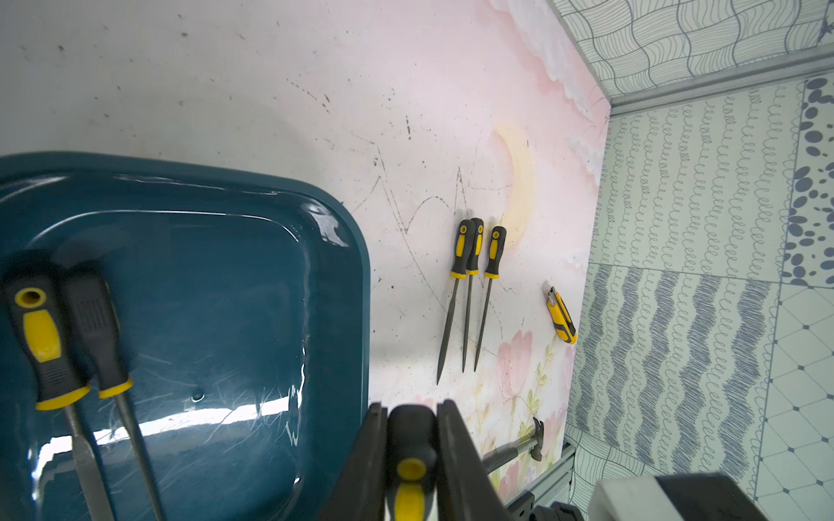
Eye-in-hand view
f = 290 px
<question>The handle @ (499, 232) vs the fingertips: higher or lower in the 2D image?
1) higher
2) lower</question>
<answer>1</answer>
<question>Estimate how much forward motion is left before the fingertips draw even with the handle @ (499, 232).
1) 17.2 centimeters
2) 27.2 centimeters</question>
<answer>2</answer>
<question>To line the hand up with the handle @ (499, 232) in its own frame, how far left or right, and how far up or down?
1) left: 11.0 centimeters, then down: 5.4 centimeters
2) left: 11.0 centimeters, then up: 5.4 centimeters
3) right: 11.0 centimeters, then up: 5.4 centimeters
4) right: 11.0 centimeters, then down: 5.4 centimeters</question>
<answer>4</answer>
